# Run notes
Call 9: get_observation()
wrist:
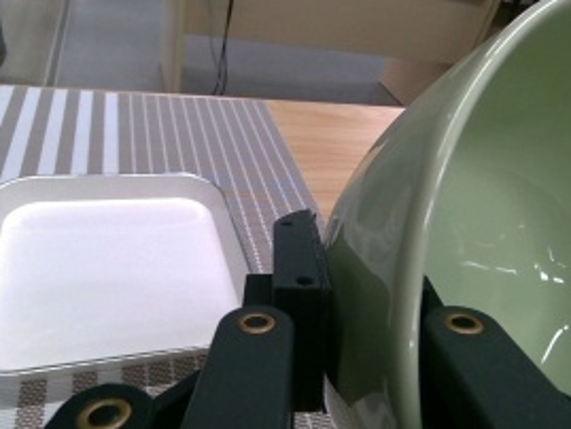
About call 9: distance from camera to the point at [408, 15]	171 cm
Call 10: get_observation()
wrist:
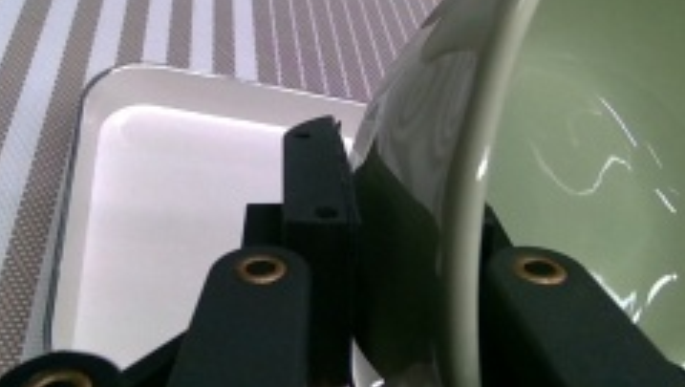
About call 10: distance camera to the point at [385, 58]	36 cm
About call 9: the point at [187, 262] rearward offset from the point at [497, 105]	19 cm
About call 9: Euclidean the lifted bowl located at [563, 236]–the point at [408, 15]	179 cm
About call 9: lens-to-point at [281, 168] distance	41 cm
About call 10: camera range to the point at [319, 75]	33 cm
